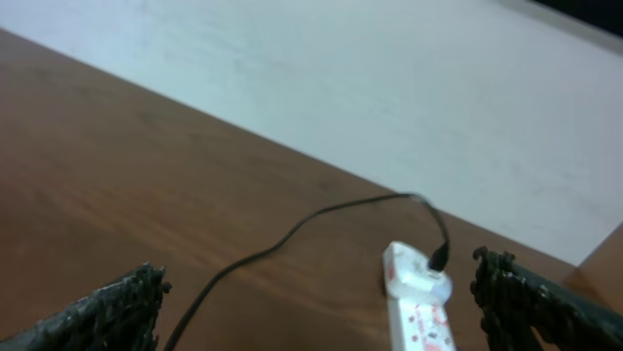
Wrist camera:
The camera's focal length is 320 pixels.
What is the forward (approach-axis) distance from the jaw tips to the white plug? Answer in inches. Reply in plain English.
Answer: About 7.4 inches, forward only.
For the white plug, what's the left/right correction for the gripper? Answer in inches. Reply in plain English.
Answer: Roughly 4.6 inches to the right for the white plug.
